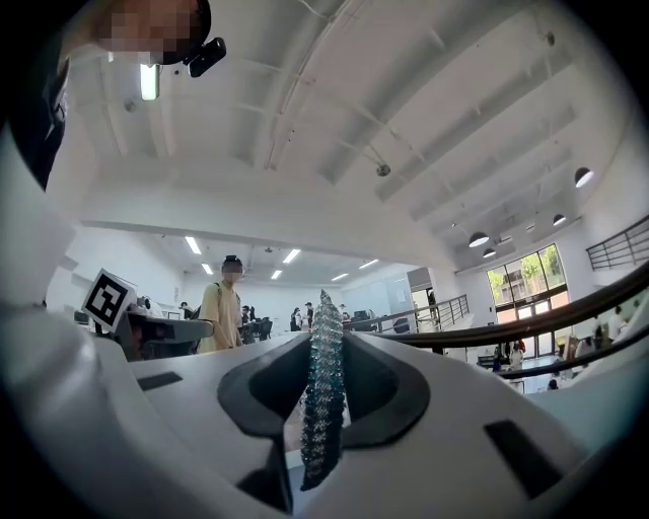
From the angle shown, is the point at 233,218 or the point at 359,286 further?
the point at 359,286

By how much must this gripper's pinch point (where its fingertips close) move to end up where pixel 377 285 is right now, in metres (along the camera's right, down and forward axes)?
(2.027, 0.996, 5.737)

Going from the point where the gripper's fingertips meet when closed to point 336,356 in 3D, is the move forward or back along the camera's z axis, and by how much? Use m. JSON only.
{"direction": "back", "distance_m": 0.019}

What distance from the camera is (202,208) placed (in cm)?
161.5

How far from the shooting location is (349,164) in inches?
99.71

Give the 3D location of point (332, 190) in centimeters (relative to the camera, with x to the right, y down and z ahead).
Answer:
(11.0, -140.0, 295.1)

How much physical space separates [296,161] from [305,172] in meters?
0.291

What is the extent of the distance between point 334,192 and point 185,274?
6267 millimetres

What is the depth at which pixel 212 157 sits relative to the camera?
188.0 cm

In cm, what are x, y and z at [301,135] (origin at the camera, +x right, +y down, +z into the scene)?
(-40.7, -201.4, 207.9)

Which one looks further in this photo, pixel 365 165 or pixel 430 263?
pixel 430 263

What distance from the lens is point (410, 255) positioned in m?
3.700

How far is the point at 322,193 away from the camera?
9.173 ft

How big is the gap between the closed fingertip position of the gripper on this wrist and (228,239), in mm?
2164

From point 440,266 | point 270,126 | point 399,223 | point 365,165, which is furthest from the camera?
point 440,266

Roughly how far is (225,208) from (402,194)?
3.926 metres

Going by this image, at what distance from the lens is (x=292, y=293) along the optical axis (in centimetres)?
603.2

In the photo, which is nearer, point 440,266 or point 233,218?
point 233,218

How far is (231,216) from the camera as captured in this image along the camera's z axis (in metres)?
1.797

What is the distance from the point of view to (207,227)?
1.588 meters

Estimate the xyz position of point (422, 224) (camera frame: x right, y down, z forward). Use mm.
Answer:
(3269, -1177, 4679)

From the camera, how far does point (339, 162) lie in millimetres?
2704

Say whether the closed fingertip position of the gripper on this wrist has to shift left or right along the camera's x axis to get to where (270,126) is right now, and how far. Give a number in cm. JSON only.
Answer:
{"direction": "left", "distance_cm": 77.9}

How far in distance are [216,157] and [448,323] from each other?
7326mm

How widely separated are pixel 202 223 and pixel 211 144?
1.450 meters

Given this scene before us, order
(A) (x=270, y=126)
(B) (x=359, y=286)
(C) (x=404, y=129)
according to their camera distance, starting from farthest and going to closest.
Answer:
1. (B) (x=359, y=286)
2. (C) (x=404, y=129)
3. (A) (x=270, y=126)

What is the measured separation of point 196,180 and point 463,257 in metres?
8.523
